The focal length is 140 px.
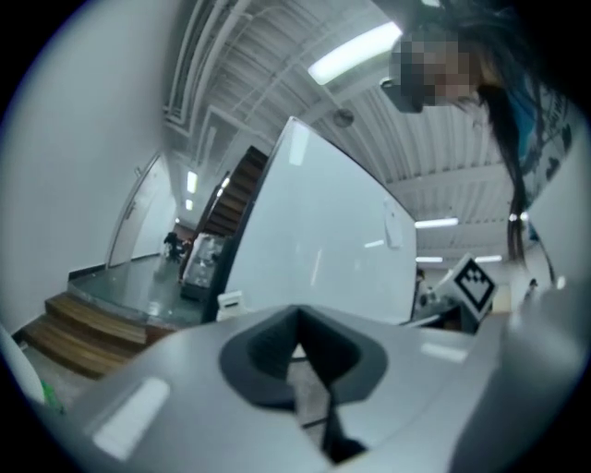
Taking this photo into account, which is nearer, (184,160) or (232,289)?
(232,289)

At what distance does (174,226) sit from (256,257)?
182.84 inches

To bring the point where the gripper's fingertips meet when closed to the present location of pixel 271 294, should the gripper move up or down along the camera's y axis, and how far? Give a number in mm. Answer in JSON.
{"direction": "down", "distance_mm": 112}

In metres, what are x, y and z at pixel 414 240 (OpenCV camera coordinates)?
(0.930, 0.033, 0.920)

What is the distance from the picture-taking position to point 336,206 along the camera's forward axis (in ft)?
1.786

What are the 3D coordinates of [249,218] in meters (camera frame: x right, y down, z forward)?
(-0.135, -0.051, 0.382)

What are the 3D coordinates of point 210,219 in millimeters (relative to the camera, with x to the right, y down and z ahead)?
(-1911, -377, 2756)

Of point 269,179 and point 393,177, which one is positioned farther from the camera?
point 393,177

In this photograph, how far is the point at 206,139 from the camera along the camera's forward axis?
1.723 m

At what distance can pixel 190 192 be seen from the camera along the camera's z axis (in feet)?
10.951

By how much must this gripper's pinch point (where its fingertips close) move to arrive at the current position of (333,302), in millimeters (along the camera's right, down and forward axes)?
(125, 188, 362)

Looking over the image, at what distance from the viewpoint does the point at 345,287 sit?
50.8 centimetres

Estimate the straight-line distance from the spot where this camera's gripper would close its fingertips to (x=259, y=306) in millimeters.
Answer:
304

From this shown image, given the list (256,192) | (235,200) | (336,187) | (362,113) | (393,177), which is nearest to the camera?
(256,192)

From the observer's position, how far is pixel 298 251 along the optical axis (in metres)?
0.437

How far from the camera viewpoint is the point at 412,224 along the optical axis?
3.102ft

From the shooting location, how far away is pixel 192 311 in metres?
1.518

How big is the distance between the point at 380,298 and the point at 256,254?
64.4 cm

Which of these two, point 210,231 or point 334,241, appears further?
point 210,231

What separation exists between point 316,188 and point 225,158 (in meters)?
2.478

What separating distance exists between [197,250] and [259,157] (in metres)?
1.895

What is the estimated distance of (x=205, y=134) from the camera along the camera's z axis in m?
1.625

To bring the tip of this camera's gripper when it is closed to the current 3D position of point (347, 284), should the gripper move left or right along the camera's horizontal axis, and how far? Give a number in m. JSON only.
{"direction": "right", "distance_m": 0.190}

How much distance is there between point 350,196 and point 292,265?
0.414m

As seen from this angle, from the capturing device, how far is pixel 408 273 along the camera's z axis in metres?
0.800

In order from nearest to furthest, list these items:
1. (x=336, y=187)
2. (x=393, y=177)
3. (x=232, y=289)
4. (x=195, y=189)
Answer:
(x=232, y=289) → (x=336, y=187) → (x=393, y=177) → (x=195, y=189)

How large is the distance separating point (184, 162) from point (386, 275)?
3.806 metres
